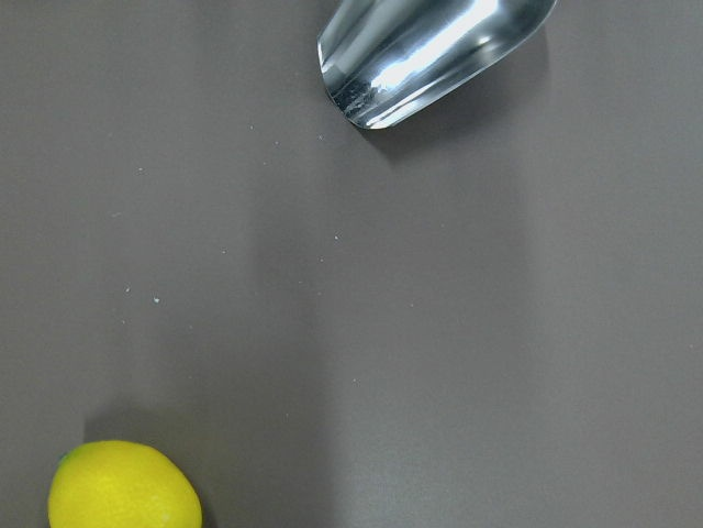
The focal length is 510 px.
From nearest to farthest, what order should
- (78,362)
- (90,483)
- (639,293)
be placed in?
(90,483) < (639,293) < (78,362)

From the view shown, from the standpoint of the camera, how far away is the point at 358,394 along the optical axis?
1.000ft

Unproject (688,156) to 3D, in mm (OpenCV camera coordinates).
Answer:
(196, -62, 296)

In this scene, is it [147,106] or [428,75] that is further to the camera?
[147,106]

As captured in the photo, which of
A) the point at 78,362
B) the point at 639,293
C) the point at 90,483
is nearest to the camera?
the point at 90,483

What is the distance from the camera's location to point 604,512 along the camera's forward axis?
293 millimetres

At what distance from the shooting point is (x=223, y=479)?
0.309 m

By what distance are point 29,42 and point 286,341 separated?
255 mm

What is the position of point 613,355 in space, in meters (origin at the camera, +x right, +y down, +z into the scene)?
(0.152, 0.054, 0.296)

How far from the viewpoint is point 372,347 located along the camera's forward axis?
30.5 centimetres

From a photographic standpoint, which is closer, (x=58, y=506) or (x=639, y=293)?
(x=58, y=506)

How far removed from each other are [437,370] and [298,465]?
4.01 inches

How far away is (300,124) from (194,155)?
0.225 ft

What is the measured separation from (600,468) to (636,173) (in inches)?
6.82

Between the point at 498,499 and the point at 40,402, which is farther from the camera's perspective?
the point at 40,402

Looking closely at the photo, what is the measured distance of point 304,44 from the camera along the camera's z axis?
31.4 cm

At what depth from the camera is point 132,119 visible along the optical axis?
320 mm

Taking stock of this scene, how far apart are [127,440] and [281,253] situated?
0.150m

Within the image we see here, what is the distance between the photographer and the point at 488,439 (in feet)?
0.981

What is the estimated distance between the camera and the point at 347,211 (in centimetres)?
30.9

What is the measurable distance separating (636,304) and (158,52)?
329 mm

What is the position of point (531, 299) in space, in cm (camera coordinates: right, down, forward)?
(10.5, 2.2, 30.0)

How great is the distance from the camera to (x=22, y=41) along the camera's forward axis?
1.072 feet
